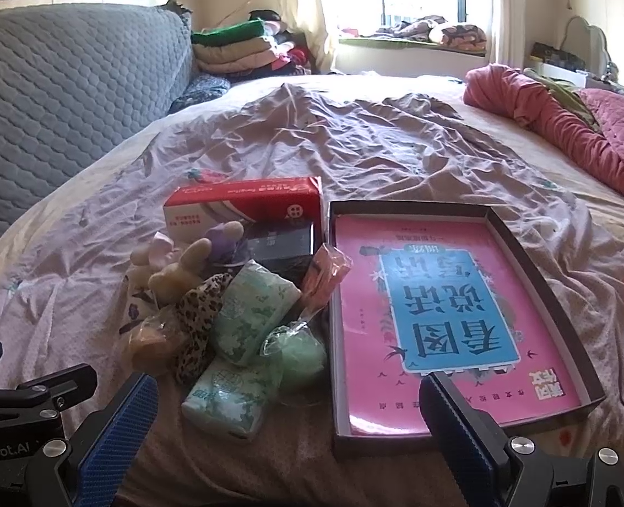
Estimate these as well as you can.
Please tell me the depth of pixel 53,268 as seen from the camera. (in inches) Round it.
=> about 15 in
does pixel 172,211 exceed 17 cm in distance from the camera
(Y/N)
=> Y
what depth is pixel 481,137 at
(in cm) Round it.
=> about 72 cm
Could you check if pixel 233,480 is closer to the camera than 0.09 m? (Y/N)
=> N
